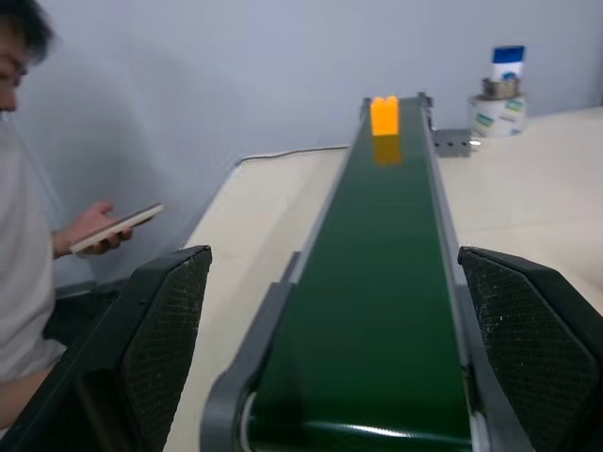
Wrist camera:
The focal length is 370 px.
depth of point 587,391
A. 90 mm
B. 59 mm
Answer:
B.
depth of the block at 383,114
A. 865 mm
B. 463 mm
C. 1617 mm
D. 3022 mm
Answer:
B.
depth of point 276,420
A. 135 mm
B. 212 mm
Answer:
A.
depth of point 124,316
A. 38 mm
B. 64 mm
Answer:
B.
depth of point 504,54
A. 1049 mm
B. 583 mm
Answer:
B.
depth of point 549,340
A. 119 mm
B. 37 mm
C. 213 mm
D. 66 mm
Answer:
D.
